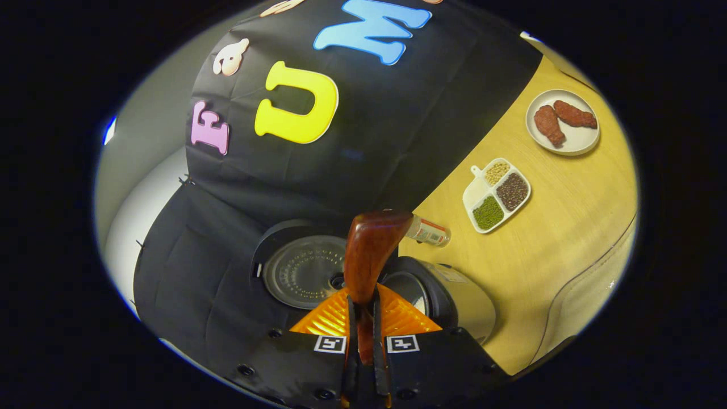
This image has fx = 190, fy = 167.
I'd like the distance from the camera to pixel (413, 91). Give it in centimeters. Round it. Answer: 46 cm
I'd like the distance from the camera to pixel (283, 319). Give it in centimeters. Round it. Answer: 66 cm
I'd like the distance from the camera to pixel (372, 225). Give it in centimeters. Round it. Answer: 9 cm
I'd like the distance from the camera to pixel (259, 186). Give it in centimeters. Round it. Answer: 82 cm
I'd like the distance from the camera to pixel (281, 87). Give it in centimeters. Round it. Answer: 49 cm
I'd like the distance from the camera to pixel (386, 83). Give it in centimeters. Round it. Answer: 46 cm
